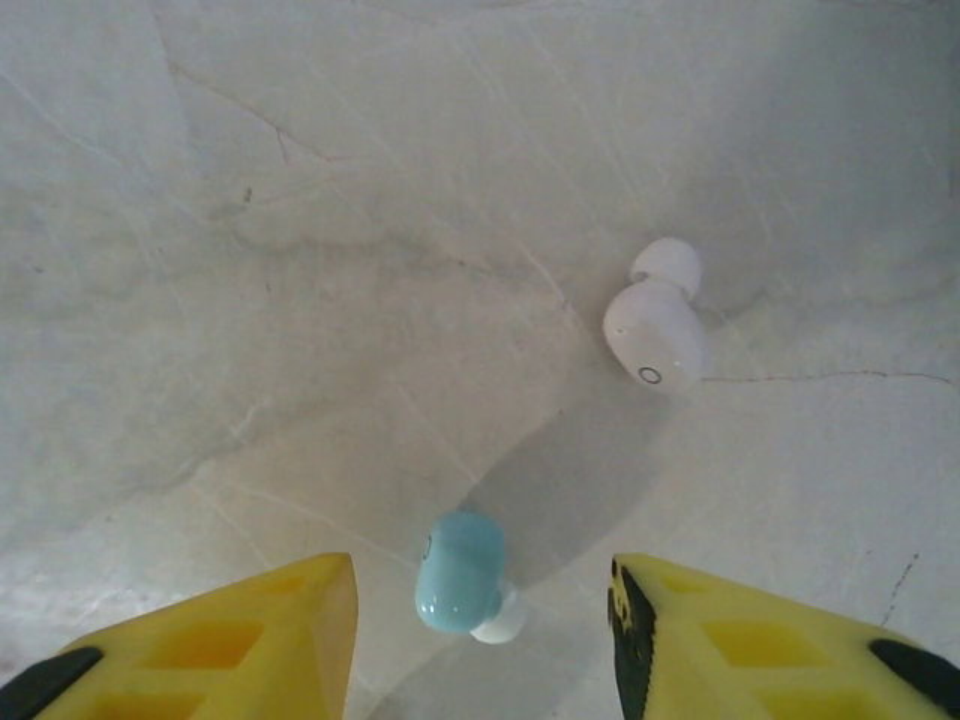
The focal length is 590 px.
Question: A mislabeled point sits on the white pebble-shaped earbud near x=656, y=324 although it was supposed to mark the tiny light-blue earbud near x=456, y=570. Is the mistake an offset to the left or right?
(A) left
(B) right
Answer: B

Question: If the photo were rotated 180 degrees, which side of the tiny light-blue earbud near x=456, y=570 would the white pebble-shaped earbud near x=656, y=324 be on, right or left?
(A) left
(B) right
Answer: A

